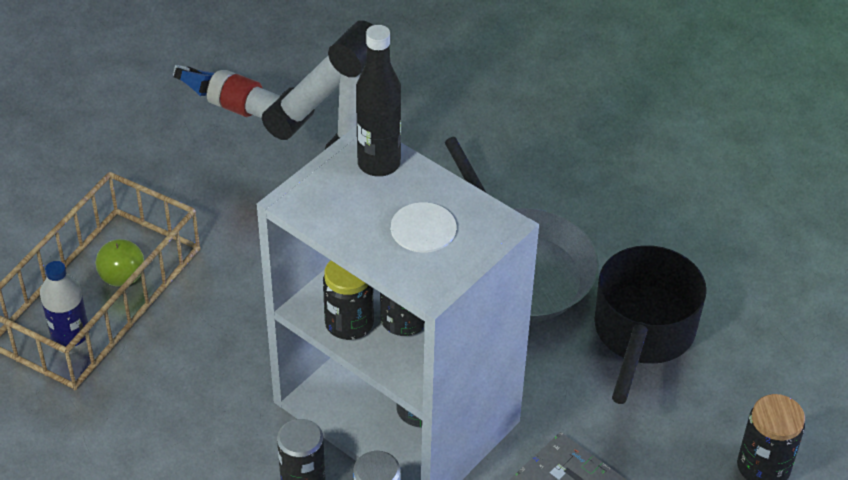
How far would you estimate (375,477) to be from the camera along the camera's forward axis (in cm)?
228.6

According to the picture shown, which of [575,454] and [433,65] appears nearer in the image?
[575,454]

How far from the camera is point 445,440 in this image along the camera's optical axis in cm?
229.9

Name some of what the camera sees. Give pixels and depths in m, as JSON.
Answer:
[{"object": "bottle", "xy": [63, 306], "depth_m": 2.500}]

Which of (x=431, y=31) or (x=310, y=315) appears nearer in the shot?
(x=310, y=315)

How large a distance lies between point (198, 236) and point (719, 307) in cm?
86.6

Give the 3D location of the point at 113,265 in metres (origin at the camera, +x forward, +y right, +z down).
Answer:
(2.627, -0.500, 0.041)

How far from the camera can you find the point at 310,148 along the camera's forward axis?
2905mm

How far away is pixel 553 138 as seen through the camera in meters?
2.93

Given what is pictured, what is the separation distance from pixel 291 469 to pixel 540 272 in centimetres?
59.8

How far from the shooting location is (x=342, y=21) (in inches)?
123.76

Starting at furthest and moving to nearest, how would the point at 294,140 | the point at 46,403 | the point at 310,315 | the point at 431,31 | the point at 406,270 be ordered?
the point at 431,31 > the point at 294,140 > the point at 46,403 > the point at 310,315 > the point at 406,270

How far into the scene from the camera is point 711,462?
2460mm

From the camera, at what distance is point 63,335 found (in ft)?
8.36

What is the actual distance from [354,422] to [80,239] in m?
0.59

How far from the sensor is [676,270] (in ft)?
8.67

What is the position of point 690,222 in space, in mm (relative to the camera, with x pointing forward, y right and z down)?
(2797, 457, -30)

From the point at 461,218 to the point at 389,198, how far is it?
103mm
